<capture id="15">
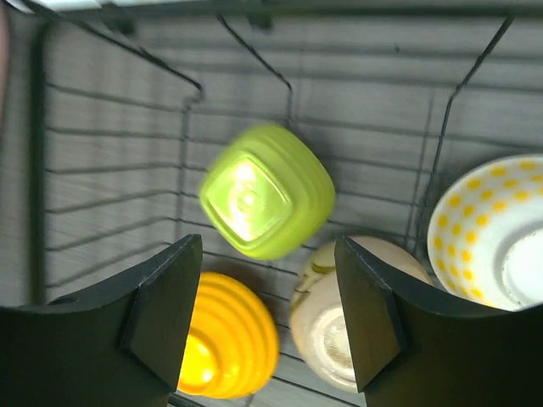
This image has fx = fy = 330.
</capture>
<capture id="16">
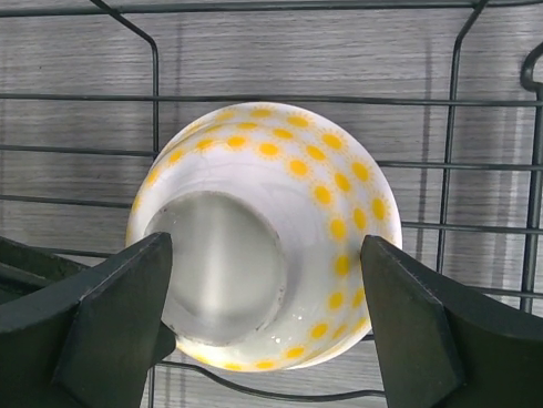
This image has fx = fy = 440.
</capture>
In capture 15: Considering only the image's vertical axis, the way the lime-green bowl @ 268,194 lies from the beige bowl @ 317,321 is up.
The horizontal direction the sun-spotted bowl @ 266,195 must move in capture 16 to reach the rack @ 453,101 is right.
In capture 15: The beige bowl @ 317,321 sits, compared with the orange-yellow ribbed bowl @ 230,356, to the right in the photo.
